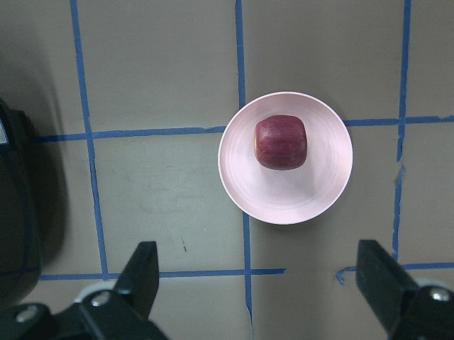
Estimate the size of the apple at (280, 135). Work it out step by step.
Real size ≈ 7.3 cm
Endpoints: (280, 115), (280, 169)
Size in pixels = 169 − 115 = 54 px
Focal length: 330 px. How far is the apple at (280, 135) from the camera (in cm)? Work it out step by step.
Distance = focal length × real size / size in pixels = 330 × 7.3 / 54 = 44.6 cm
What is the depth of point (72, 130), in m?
0.516
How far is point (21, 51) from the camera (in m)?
0.496
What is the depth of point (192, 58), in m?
0.494
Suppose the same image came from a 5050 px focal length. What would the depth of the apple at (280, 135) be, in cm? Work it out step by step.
Distance = focal length × real size / size in pixels = 5050 × 7.3 / 54 = 682.7 cm
